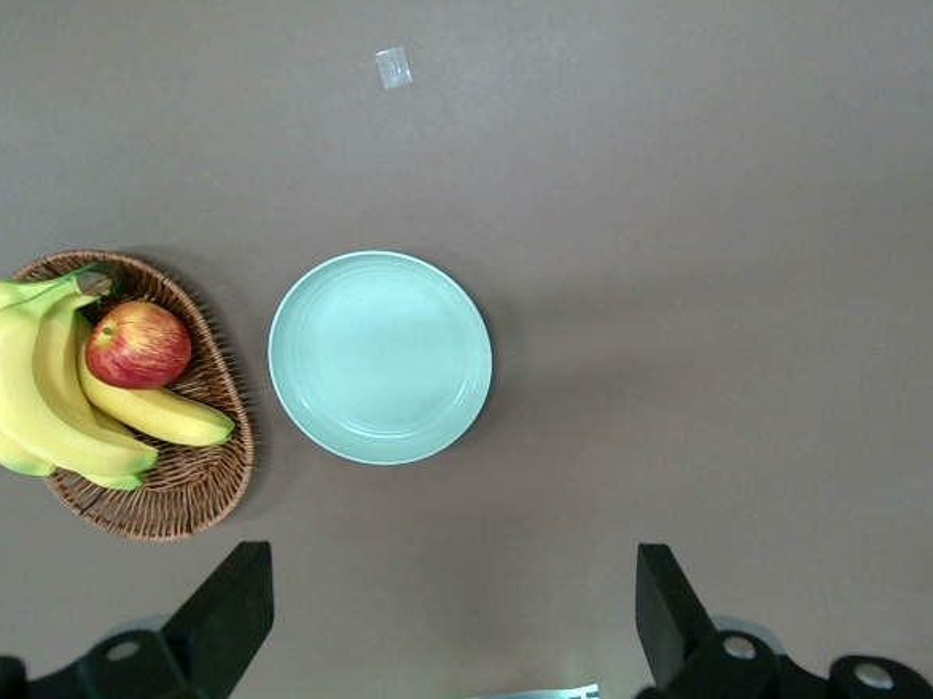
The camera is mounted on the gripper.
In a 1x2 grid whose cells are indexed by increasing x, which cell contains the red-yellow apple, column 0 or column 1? column 0
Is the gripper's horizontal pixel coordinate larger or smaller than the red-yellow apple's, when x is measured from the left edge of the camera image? larger
